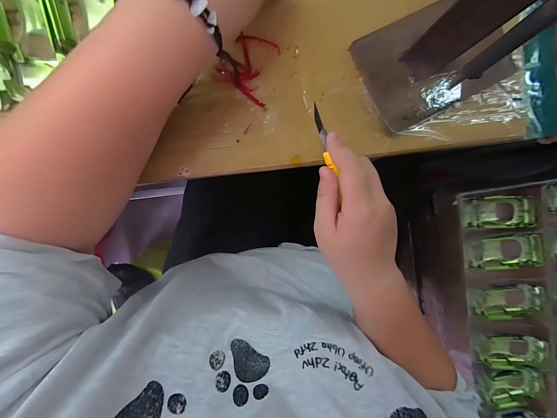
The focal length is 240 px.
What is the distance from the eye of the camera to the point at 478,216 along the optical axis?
0.428m

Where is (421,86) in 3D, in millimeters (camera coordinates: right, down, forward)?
(143, -123, 243)

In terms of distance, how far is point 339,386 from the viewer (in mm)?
224

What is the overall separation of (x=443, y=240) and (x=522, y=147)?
32.71 inches

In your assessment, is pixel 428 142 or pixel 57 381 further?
pixel 428 142

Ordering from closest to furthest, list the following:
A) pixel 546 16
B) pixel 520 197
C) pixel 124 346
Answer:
pixel 546 16 < pixel 124 346 < pixel 520 197

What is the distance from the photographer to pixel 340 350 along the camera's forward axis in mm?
249

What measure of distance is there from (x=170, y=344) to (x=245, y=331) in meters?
0.075

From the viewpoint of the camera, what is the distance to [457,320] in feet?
1.392

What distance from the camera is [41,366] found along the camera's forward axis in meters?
0.143

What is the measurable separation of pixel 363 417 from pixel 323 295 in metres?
0.152

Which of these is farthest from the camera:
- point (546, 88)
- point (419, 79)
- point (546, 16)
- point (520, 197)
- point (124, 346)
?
point (520, 197)

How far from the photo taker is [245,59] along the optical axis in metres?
0.242

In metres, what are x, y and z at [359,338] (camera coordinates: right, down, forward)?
(0.088, 0.142, 0.265)

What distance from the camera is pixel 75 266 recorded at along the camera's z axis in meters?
0.187

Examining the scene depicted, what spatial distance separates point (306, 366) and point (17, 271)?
0.780 feet

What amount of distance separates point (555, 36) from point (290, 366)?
1.475ft

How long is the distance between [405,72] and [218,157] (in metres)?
0.208

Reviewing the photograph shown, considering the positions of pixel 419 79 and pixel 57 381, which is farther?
pixel 419 79

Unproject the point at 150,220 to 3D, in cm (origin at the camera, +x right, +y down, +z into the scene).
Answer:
(-53.9, 4.9, 102.5)

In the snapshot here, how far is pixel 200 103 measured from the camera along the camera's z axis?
0.795 feet

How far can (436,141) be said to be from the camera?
0.264 meters

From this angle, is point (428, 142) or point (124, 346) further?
point (428, 142)
